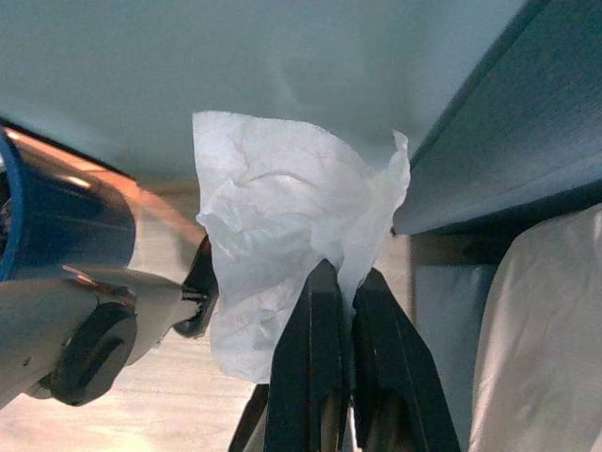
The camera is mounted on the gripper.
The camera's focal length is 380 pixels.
the point at <358, 365> depth value: 7.4 cm
the point at <164, 194> to the point at <517, 265> straight line: 61.2 cm
the point at <421, 385> camera range: 6.7 cm
true distance the point at <568, 139> to the point at <358, 365>: 18.7 cm
the point at <18, 214> z distance from camera: 43.2 cm
the point at <517, 265> observed depth: 29.8 cm
est. distance the point at <18, 214> to the point at <237, 201>: 42.7 cm
the point at <237, 201> vs the point at <568, 139> nearer: the point at <237, 201>
